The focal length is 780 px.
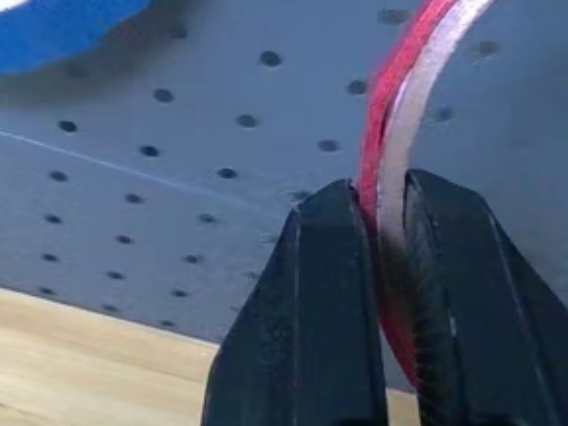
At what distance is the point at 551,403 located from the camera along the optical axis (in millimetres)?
65

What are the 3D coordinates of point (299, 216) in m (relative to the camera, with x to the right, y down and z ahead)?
(0.002, 0.000, 0.086)

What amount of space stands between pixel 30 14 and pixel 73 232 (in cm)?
10.5

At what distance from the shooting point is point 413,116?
0.297ft

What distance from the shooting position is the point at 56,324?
0.983 feet

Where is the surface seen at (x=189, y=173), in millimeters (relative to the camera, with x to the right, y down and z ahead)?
(-29, -12, 237)

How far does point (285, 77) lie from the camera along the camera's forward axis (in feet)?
0.657

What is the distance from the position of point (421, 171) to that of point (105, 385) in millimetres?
228

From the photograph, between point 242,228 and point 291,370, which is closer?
point 291,370

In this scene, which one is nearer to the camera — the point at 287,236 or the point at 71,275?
the point at 287,236

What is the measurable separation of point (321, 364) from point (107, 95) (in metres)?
0.161

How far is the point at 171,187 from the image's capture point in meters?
0.243

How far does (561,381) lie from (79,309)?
26.0 centimetres

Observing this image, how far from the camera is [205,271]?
0.279 metres

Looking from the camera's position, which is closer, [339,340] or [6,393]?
[339,340]

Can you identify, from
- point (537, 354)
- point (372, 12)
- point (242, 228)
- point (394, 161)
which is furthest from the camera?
point (242, 228)

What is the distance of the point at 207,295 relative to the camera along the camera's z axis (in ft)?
0.956

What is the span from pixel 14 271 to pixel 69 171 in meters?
0.069

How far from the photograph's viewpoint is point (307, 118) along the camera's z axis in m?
0.212

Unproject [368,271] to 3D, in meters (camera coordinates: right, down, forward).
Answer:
(0.008, 0.006, 0.078)

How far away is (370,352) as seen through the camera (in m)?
0.069

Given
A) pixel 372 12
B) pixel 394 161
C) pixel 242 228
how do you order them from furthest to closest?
1. pixel 242 228
2. pixel 372 12
3. pixel 394 161
